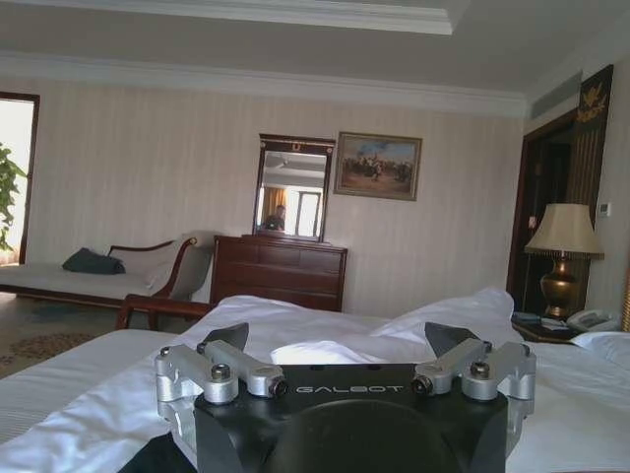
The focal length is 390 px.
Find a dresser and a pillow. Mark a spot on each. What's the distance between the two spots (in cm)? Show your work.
Dresser: pixel (302, 273), depth ≈ 323.4 cm
Pillow: pixel (84, 261), depth ≈ 344.9 cm
Gap across the image ≈ 195.9 cm
Depth gap = 344.9 − 323.4 = 21.5 cm
Distance = √(gap across the image² + depth gap²) = √(195.9² + 21.5²) = 197.1 cm
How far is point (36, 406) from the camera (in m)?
1.004
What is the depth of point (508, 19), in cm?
244.1
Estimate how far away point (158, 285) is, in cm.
307.4
